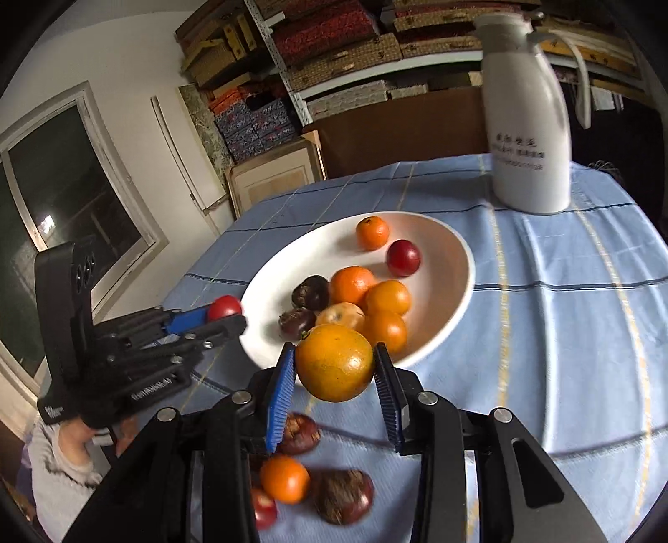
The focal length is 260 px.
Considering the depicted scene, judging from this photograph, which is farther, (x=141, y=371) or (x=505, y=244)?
(x=505, y=244)

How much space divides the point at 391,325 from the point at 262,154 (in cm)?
136.7

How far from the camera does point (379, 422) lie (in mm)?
177

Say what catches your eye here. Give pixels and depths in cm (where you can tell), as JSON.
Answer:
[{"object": "bowl", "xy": [455, 267], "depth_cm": 23.5}, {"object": "tomato", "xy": [224, 307], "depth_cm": 19.7}, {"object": "red fruit", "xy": [264, 508]}]

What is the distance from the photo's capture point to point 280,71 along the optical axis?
0.910 meters

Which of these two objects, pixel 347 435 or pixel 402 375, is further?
pixel 347 435

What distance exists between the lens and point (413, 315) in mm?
233

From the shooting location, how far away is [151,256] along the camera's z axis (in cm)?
110.4

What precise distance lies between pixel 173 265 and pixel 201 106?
1.013m

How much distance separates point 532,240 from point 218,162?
1654 mm

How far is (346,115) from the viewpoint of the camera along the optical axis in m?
1.009

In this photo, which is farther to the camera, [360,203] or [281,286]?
[360,203]

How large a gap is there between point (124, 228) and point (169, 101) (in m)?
0.775

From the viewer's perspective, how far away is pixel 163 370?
114 millimetres

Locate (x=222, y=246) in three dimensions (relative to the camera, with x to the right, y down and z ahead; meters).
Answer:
(-0.269, -0.093, 0.568)

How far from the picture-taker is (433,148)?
960 millimetres

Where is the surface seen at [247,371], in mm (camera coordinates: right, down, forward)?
(-98, 95, 262)

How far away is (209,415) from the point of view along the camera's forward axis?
0.220ft
